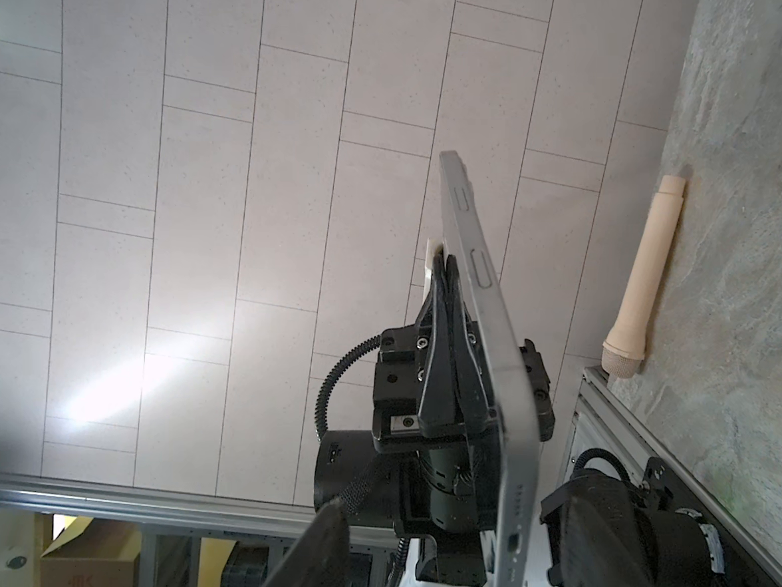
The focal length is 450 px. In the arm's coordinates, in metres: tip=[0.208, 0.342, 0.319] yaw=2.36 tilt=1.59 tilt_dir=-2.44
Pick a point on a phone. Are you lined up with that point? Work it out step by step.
Phone: pixel (511, 533)
Going straight down, the gripper lands: right of the image
Gap right in the image ≈ -0.009 m
Gap up in the image ≈ 0.009 m
Image right, in the arm's axes = (cos(yaw), sin(yaw)) = (cos(2.36), sin(2.36)) = (-0.710, 0.704)
Image up, in the arm's axes = (-sin(yaw), cos(yaw)) = (-0.704, -0.710)
Move = gap right · image right + gap up · image up = -0.009 · (-0.710, 0.704) + 0.009 · (-0.704, -0.710) = (0.000, -0.013) m
New position = tip + move = (0.208, 0.342) + (0.000, -0.013) = (0.208, 0.329) m
Distance to move = √(0.000² + (-0.013)²) = 0.013 m
Lined up (within 0.02 m)? 0.013 < 0.02, so yes
